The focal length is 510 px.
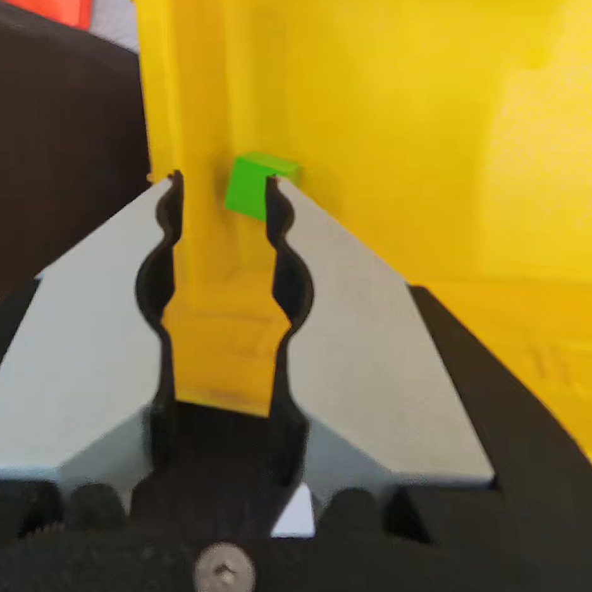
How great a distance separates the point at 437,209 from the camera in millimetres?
230

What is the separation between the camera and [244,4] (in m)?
0.219

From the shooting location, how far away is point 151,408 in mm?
72

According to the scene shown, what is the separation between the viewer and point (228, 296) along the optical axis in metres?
0.232

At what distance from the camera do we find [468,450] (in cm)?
7.3

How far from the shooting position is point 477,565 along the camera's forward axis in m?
0.062

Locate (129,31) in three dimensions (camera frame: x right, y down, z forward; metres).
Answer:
(-0.348, -0.547, 0.954)

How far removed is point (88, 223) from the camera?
20.4 centimetres

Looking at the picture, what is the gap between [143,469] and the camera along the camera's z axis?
7.6 cm

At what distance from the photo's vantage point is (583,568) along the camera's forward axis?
0.064m

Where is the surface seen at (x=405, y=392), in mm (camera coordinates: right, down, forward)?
(15, 13, 79)

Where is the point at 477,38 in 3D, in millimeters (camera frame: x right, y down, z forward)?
(71, -105, 204)
